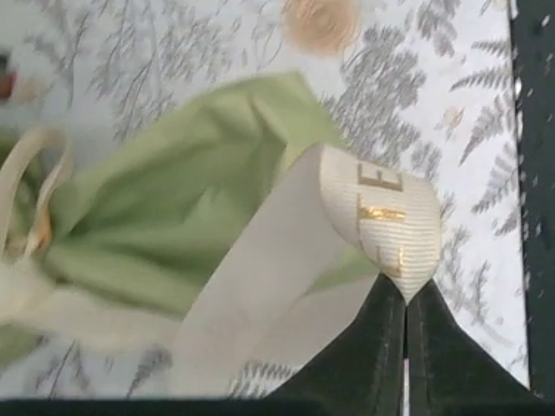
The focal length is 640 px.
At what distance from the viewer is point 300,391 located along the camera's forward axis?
0.08 metres

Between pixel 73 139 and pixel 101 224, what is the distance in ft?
0.23

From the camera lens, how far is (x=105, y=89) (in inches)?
14.55

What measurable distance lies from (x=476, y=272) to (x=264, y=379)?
13.6cm

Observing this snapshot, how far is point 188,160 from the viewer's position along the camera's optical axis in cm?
30.5

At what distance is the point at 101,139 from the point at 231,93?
11.2cm

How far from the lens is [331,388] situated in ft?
0.27

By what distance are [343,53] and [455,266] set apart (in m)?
0.14

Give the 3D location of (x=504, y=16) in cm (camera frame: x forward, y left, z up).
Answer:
(34.9, -13.1, 11.2)

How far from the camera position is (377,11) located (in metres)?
0.36

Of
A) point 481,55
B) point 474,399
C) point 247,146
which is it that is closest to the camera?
point 474,399

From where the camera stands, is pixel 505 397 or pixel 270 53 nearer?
pixel 505 397

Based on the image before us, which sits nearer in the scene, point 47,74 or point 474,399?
point 474,399

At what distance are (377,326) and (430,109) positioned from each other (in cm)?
27.2

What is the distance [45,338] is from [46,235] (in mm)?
87

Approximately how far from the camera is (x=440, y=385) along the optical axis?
0.08 metres

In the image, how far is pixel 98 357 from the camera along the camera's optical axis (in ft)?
1.24

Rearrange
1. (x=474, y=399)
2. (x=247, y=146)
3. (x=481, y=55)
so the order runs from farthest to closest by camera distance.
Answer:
(x=481, y=55) > (x=247, y=146) > (x=474, y=399)

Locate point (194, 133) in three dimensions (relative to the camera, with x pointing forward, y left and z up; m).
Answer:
(0.293, 0.035, 0.033)

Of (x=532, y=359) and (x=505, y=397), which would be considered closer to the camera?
(x=505, y=397)

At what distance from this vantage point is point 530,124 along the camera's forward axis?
1.151 feet

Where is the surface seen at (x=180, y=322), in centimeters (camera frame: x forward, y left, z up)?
(31.0, 4.2, -5.3)

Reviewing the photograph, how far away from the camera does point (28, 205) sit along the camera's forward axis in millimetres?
318
